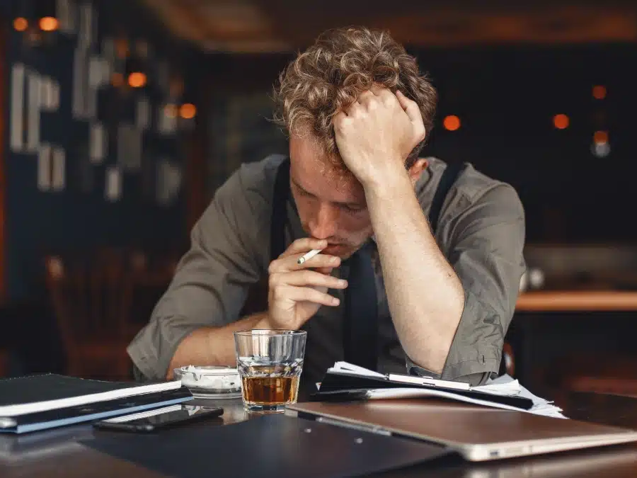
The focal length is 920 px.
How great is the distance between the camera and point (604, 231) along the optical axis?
908 cm

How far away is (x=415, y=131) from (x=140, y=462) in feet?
2.61

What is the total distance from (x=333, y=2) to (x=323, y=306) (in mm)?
6069

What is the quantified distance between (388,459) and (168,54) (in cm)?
775

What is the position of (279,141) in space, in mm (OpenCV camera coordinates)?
(-411, -1014, 9632)

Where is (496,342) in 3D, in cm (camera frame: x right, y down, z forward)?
(27, 16, 140)

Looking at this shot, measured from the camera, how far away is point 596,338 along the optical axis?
5.28m

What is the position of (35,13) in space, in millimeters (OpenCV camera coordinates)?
(-1302, -1037, 4203)

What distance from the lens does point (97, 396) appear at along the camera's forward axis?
1059mm

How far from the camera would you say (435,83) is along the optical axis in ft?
29.2

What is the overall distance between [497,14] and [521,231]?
22.4 ft

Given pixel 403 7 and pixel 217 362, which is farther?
pixel 403 7

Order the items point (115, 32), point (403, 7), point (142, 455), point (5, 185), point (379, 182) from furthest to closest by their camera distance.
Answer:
point (403, 7) > point (115, 32) > point (5, 185) > point (379, 182) > point (142, 455)

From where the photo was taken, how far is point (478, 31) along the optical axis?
874cm

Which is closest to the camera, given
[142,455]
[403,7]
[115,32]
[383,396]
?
[142,455]

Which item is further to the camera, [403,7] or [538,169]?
[538,169]

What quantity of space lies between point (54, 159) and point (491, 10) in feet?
13.7

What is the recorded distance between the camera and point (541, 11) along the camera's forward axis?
800 cm

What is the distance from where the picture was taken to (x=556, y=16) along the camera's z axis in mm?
8172

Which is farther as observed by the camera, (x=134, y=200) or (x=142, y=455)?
(x=134, y=200)

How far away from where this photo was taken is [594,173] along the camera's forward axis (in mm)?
9387

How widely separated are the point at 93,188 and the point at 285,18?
2628mm

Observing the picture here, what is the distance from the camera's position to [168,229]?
8.50m
